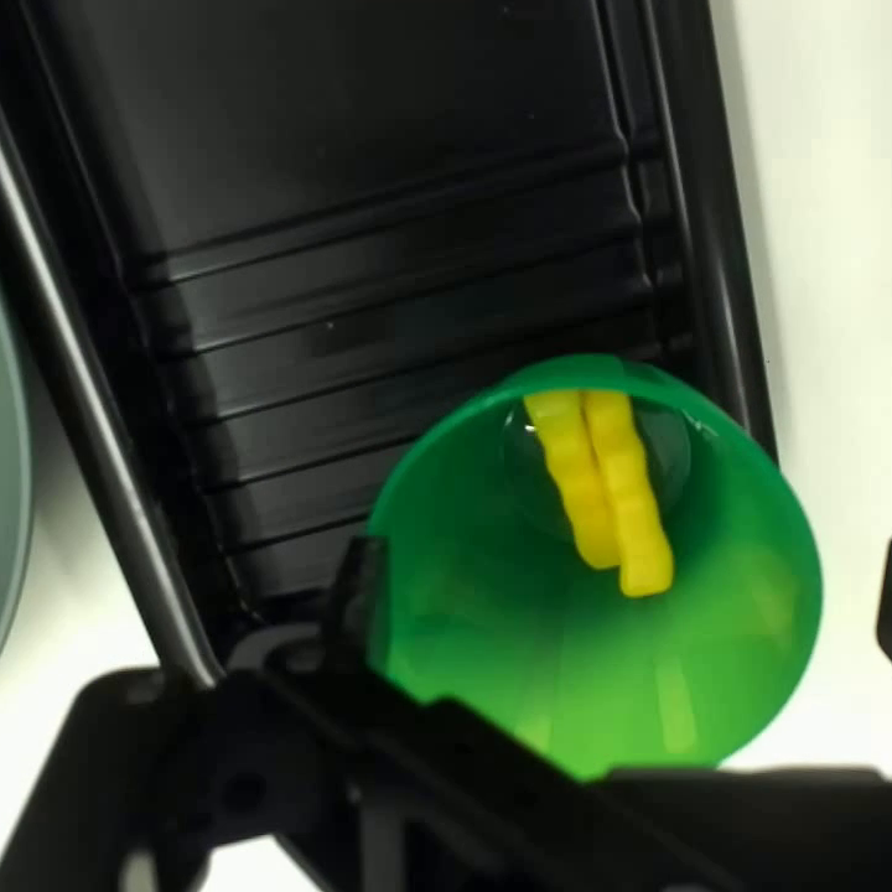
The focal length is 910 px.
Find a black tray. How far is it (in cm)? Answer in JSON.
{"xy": [341, 202], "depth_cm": 21.5}
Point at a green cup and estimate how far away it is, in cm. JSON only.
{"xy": [622, 679], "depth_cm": 19.0}
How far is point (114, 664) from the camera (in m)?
0.248
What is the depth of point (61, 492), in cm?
23.3
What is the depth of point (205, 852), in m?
0.111
